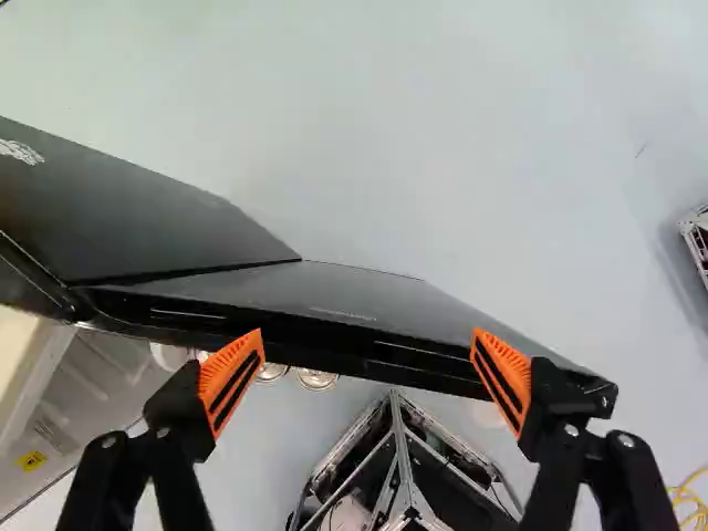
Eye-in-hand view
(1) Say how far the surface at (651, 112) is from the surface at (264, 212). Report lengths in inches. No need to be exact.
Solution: I get 59 inches.
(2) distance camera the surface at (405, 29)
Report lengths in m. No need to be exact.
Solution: The depth is 0.93 metres.
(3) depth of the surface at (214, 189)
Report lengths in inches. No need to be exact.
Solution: 39 inches from the camera.
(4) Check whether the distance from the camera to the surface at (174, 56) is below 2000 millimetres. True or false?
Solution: True.
